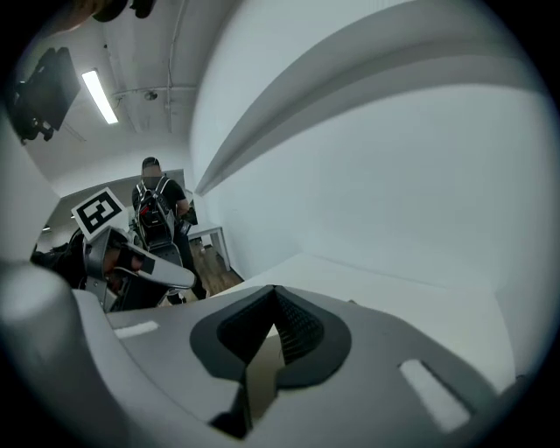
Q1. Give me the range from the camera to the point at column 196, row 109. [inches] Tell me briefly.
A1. It's about 55.6 in away.

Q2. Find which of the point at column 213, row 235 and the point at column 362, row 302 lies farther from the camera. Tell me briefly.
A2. It's the point at column 213, row 235.

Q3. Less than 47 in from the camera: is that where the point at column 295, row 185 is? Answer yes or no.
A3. yes

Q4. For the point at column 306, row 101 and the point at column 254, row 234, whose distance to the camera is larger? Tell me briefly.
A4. The point at column 254, row 234 is further away.

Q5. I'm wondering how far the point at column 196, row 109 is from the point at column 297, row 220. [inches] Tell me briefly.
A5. My estimate is 88.1 in.

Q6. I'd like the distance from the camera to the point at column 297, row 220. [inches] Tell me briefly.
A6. Maybe 25.0 in.

